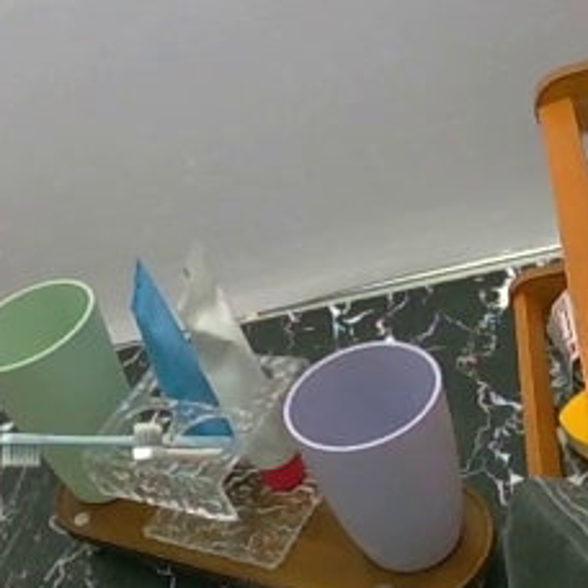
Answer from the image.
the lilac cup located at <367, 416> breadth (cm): 6.9
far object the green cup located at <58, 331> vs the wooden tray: green cup
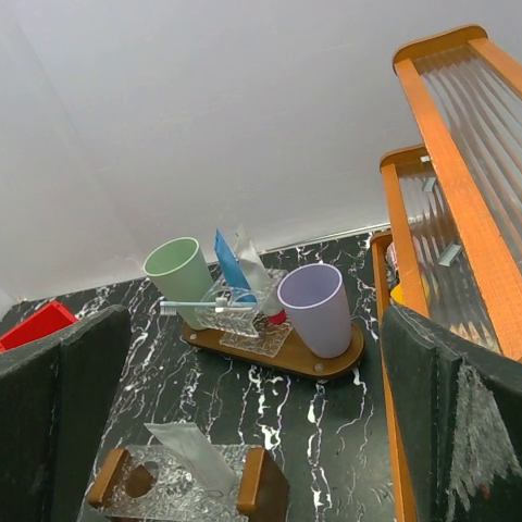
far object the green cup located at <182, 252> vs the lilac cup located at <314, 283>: green cup
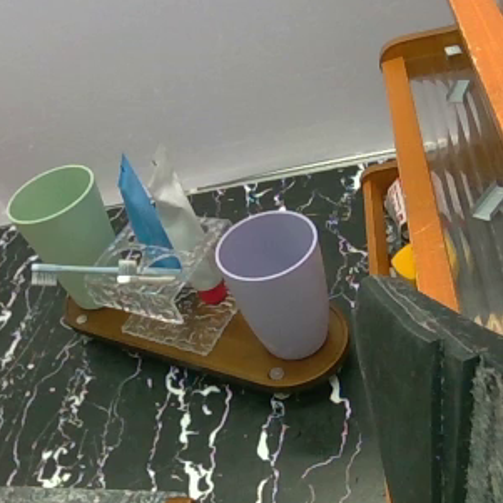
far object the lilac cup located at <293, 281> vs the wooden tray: wooden tray
